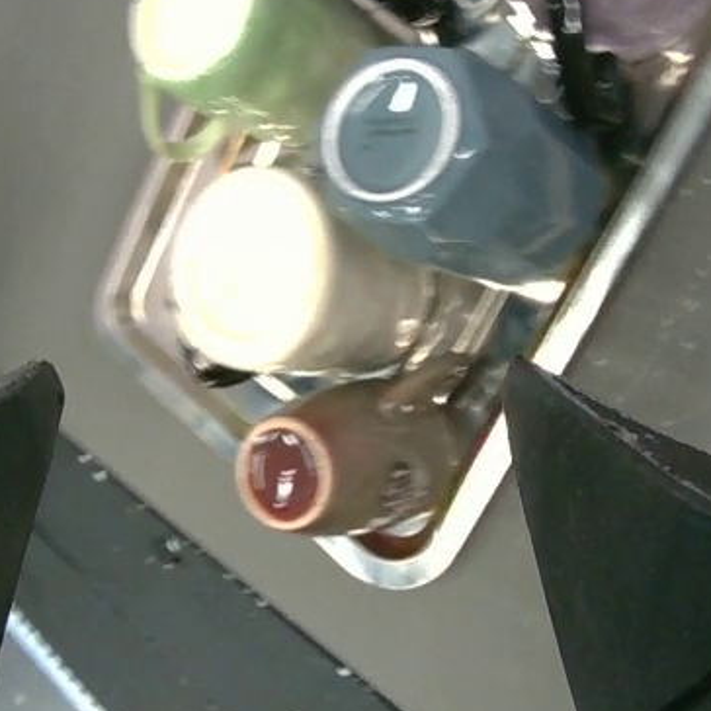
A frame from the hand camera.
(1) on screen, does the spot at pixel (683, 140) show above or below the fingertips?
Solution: Above
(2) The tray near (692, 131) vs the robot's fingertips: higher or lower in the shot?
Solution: Higher
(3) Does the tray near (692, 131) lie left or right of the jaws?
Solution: Right
